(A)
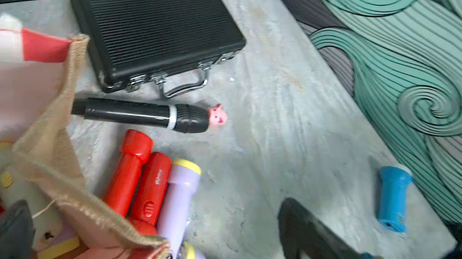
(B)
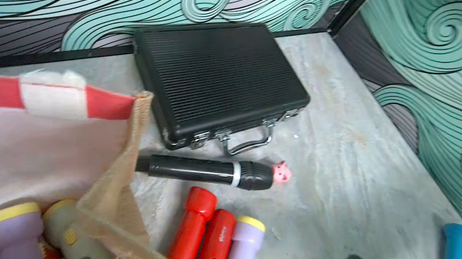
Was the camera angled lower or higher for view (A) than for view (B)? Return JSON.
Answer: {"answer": "lower"}
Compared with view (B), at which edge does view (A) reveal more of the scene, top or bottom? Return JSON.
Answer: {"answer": "bottom"}
